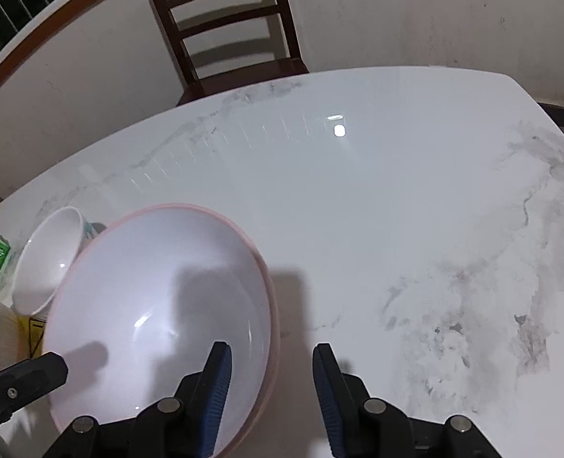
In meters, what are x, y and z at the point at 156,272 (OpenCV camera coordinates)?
(-0.080, 0.026, 0.173)

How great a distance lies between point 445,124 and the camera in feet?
0.898

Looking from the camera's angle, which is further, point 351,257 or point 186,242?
point 351,257

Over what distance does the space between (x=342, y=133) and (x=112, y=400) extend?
30.5cm

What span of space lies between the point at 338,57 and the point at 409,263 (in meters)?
0.930

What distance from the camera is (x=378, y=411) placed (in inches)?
2.62

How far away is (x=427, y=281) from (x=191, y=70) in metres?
0.854

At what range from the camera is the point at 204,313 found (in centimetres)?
17.4

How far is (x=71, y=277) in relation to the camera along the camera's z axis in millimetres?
145

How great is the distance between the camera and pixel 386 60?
0.884 metres

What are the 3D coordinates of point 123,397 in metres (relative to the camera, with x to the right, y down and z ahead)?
(-0.102, 0.104, 0.143)

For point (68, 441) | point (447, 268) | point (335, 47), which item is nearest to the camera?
point (68, 441)

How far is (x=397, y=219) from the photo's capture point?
21.9 cm

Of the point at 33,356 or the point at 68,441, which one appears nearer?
the point at 68,441

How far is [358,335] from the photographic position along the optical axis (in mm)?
176

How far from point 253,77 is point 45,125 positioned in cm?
87.5

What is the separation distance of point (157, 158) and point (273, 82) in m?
0.191

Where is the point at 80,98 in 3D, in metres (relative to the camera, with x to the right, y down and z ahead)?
(-0.728, -0.523, 0.818)

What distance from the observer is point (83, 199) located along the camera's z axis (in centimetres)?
33.8

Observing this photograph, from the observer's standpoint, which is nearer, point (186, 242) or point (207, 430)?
point (207, 430)

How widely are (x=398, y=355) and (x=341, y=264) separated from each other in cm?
7.6

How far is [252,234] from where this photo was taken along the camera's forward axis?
23.8 centimetres

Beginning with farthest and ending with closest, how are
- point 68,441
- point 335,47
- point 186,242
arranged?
point 335,47, point 186,242, point 68,441
